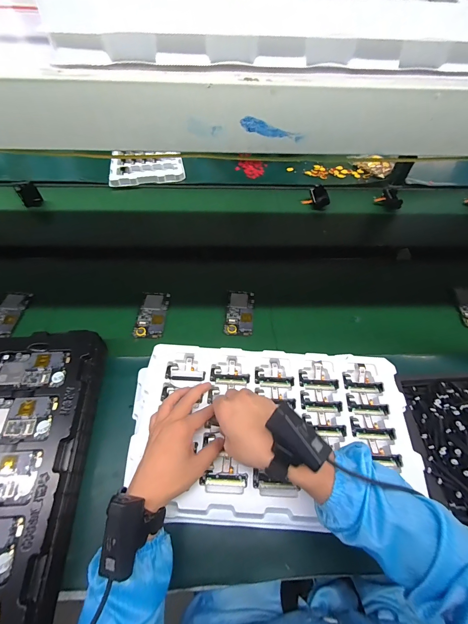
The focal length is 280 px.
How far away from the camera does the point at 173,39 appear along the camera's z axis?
0.211 m

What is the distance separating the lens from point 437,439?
18.16 inches

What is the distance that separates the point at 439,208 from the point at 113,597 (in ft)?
4.173

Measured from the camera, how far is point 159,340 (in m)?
0.611

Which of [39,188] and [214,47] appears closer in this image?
[214,47]

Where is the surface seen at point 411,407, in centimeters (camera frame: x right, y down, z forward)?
(32.6, 17.5, 51.5)

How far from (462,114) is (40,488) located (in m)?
0.648

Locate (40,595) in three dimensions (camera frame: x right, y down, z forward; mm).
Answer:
(-247, 362, 357)

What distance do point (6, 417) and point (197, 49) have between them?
22.07 inches

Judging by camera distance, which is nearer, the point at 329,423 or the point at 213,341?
the point at 329,423

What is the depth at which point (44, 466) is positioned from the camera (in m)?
0.417

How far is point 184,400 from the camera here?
43.3cm

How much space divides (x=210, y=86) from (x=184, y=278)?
0.505m

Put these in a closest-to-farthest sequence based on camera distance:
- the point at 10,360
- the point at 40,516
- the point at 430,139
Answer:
1. the point at 430,139
2. the point at 40,516
3. the point at 10,360

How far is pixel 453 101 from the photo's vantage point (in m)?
0.223

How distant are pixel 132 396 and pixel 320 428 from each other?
1.126 ft

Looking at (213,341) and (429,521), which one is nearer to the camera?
(429,521)

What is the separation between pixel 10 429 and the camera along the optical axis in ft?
1.463

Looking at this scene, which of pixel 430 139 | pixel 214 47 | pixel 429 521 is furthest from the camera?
pixel 429 521

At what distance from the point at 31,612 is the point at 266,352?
45.5cm

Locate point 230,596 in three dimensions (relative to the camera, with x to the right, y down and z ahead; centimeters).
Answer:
(-0.6, 50.4, 49.5)

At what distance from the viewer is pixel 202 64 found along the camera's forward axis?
22.4 cm

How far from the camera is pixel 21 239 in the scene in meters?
0.779
